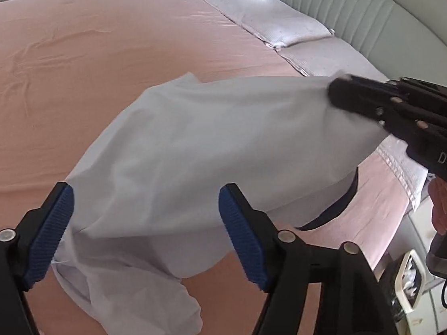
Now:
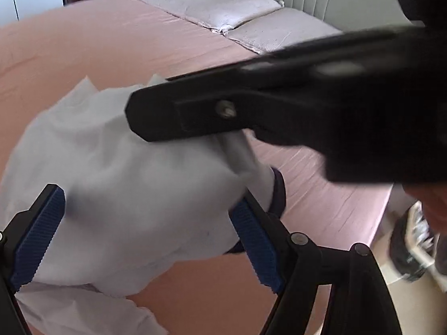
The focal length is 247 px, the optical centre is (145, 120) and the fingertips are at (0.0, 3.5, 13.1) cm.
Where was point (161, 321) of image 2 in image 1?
[203, 312]
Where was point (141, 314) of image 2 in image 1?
[190, 303]
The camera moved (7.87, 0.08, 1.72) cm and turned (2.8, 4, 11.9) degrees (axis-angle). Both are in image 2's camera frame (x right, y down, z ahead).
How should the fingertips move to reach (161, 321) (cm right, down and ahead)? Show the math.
In image 1: (203, 312)
Lens distortion: too large to triangulate
Estimated depth ~ 20.0 cm
Right of the camera ~ 1.6 cm
Down from the camera ~ 21.6 cm
From the fingertips = (right, down, depth) - fingertips = (1.6, 21.6, 20.0) - (0.0, 3.5, 13.1) = (1.6, 18.1, 6.9) cm
Between the fingers? no
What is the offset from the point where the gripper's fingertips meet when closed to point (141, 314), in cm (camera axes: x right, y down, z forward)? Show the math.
In image 1: (190, 303)
Lens distortion: too large to triangulate
Estimated depth ~ 19.7 cm
Right of the camera ~ -0.5 cm
Down from the camera ~ 20.0 cm
From the fingertips = (right, down, depth) - fingertips = (-0.5, 20.0, 19.7) - (0.0, 3.5, 13.1) = (-0.5, 16.5, 6.6) cm
Between the fingers? no
